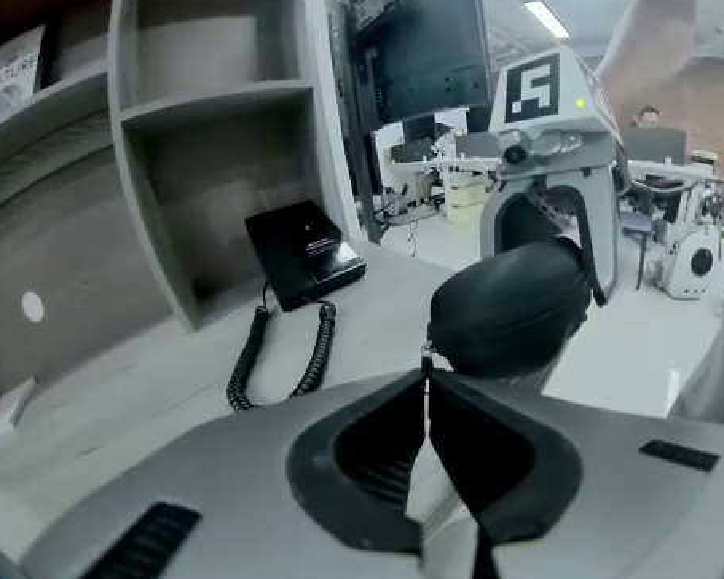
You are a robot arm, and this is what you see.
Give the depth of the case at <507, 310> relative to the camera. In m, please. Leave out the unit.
0.094
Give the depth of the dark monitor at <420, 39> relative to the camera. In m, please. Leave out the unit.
0.498
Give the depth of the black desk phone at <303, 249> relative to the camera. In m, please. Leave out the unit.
0.339
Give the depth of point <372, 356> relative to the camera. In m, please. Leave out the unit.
0.210
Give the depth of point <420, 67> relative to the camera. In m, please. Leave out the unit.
0.553
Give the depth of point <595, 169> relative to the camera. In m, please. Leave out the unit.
0.098
